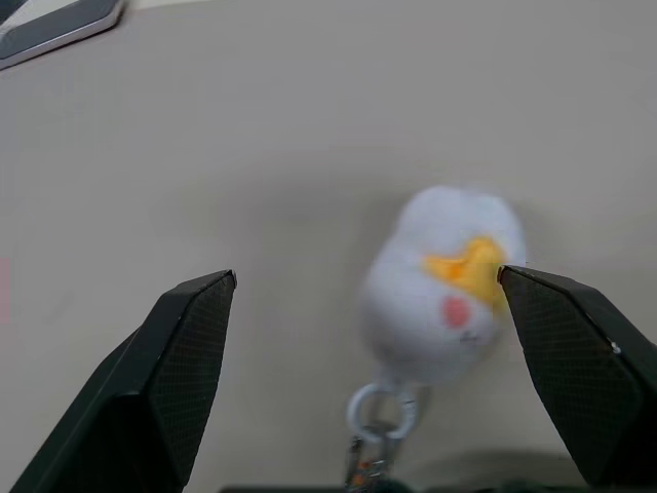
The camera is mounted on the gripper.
The real width of the white plush chick seen at (434, 303) is roughly 4.1cm.
The longest visible dimension of the white plush chick seen at (434, 303) is 6.7cm.
Along the camera's viewing axis, the white plush chick seen at (434, 303) is 11.5cm out.
